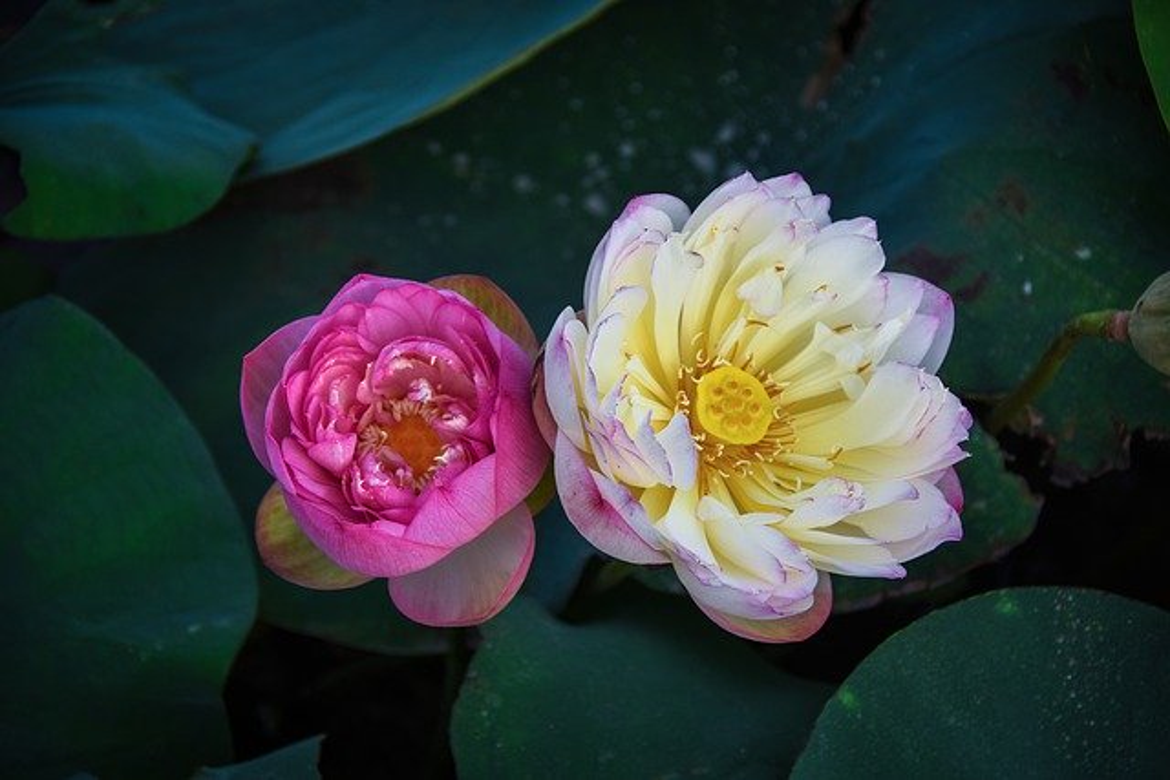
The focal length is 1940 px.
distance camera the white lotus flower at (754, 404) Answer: 75.7 cm
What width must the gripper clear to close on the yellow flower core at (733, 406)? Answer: 2.8 cm
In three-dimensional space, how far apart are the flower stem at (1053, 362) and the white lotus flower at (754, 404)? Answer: 14.8 cm
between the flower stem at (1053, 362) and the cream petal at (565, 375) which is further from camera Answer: the flower stem
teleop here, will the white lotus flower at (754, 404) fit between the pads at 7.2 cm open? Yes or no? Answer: no
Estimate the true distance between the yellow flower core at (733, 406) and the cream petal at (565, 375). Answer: 9.2 cm
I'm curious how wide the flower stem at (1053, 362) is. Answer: 1.0 cm
